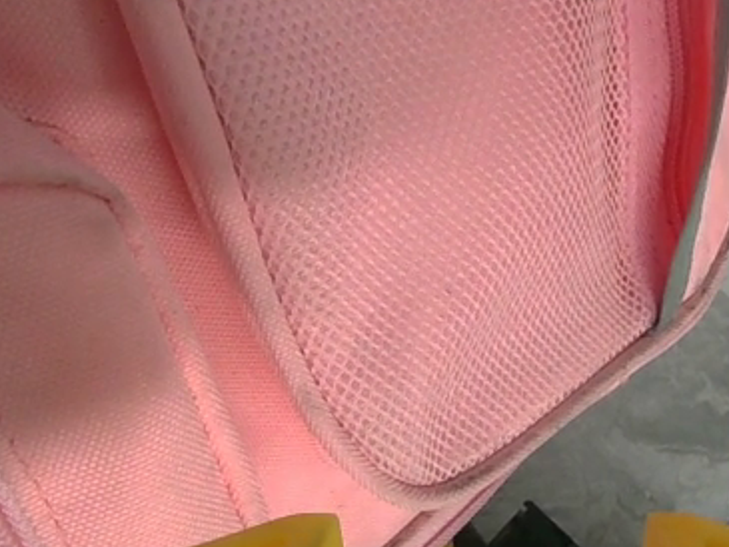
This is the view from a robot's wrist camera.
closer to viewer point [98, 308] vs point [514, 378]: point [98, 308]
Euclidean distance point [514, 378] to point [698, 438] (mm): 327
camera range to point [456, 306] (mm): 146
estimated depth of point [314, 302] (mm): 129
